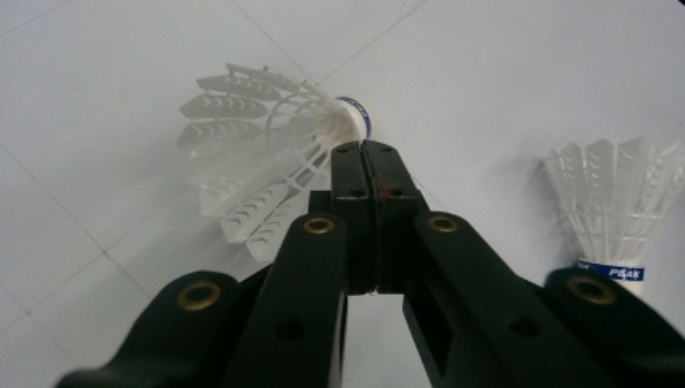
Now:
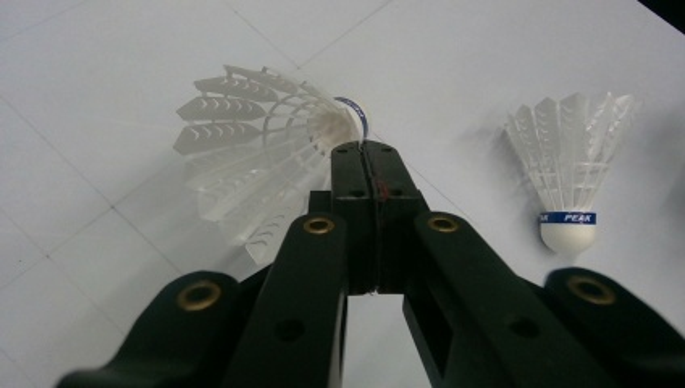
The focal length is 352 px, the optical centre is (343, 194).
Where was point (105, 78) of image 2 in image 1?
[97, 93]
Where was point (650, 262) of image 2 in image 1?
out of view
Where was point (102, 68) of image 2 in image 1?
[93, 81]
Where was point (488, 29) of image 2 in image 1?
[527, 41]
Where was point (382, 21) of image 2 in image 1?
[411, 29]
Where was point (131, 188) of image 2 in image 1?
[126, 227]
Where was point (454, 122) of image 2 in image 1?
[488, 150]
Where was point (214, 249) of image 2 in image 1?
hidden
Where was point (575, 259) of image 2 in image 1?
hidden
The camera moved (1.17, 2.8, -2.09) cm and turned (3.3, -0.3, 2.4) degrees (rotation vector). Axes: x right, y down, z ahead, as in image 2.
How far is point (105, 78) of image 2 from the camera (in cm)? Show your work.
Match in image 1: (97, 93)
Lens distortion: small
Without the rotation = (97, 93) rotated by (-3.3, 0.3, -2.4) degrees = (100, 125)
Shift in y = 125 - 78 = 47 px
Pixels from centre = 125 - 194 = -69 px
Depth = (focal length * move down - pixels from centre * move ahead) / shift = (352 * 2.8 - (-69) * (-2.09)) / 47 = (985.6 - 144.21) / 47 = 841.39 / 47 = 17.9 cm
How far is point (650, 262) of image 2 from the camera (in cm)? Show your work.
Match in image 1: out of view, so can't triangulate
Depth by eye ~ 20.9 cm
